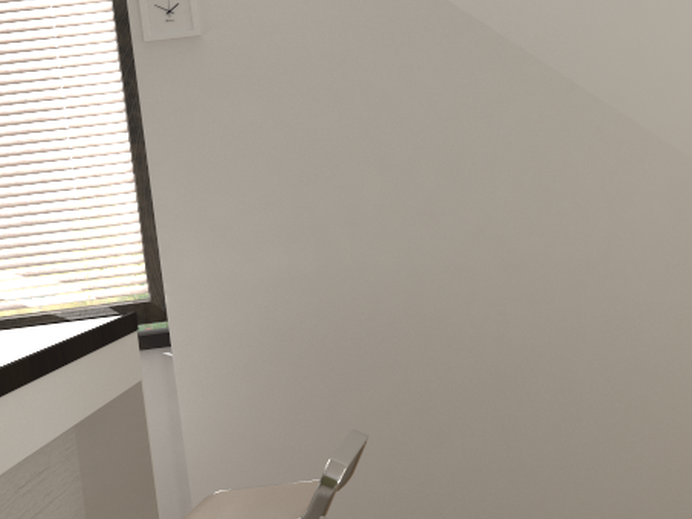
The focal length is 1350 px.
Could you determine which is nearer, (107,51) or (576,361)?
(576,361)

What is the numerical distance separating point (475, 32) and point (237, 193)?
94 centimetres

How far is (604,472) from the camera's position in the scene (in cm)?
445

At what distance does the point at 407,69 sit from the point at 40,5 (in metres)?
1.32

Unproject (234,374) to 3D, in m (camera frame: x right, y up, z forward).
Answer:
(-0.36, -0.38, 4.51)

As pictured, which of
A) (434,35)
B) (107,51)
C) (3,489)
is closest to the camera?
(3,489)

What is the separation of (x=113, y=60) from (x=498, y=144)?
4.53ft

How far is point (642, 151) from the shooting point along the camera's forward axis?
4.39 meters

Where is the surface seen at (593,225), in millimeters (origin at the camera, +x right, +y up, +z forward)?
(816, 113, 4416)

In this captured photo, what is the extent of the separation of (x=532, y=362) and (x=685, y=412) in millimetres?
538

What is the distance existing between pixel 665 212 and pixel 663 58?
510mm

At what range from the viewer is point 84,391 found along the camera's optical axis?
336 centimetres

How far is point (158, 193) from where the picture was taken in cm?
449

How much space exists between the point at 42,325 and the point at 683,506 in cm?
213

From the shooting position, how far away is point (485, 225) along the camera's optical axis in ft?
14.6

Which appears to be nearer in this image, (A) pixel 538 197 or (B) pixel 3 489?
(B) pixel 3 489

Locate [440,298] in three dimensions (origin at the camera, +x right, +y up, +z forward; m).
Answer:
(0.31, -0.13, 4.46)

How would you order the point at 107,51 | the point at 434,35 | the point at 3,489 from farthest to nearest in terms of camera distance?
the point at 107,51 > the point at 434,35 > the point at 3,489

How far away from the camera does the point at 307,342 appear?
4.49m

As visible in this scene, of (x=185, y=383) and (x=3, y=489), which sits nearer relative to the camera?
(x=3, y=489)

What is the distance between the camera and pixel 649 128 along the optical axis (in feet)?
14.4

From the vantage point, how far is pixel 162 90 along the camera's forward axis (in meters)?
4.48

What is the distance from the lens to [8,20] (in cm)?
479
